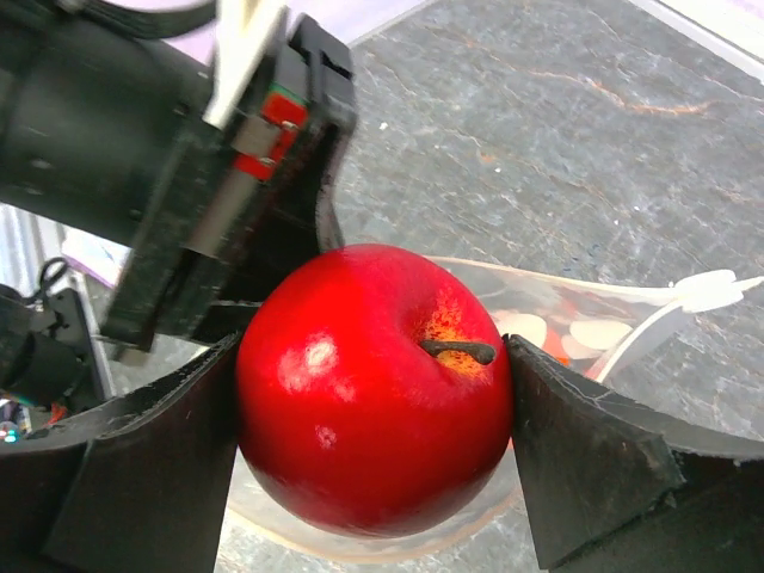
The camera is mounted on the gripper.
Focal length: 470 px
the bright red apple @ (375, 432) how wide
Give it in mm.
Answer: Approximately 71 millimetres.
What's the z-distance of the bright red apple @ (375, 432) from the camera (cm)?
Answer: Approximately 10.3 centimetres.
